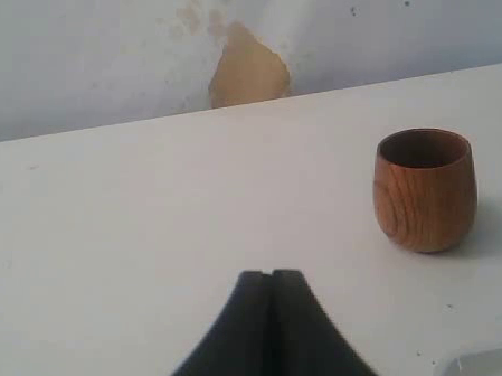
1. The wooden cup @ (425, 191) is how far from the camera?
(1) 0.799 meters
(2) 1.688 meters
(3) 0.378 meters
3
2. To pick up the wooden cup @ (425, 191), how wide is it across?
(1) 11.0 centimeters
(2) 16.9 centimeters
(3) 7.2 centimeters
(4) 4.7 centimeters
3
